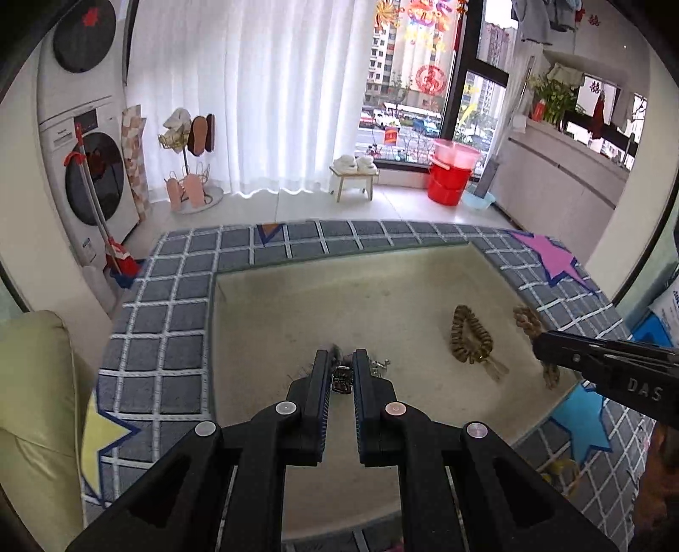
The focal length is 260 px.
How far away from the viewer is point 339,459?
0.143 meters

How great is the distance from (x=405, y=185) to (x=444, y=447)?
209.0cm

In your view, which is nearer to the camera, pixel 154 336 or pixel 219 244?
pixel 154 336

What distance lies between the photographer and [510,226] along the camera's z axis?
1686mm

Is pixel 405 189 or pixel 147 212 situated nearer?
pixel 147 212

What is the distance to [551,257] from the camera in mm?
366

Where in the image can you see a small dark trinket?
(342,379)

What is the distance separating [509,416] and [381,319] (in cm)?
14.6

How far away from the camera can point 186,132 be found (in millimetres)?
1125

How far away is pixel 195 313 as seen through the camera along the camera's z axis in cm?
21.8

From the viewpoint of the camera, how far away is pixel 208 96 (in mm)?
1111

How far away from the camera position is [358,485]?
132 millimetres

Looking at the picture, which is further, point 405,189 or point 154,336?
point 405,189

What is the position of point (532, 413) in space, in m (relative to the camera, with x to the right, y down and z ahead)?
(0.167, 0.108, 0.166)

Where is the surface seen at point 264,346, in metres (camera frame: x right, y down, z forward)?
(-0.062, 0.045, 0.201)

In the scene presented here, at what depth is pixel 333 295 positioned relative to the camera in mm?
247

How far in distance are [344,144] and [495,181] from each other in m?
1.281

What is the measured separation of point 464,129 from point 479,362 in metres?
2.162
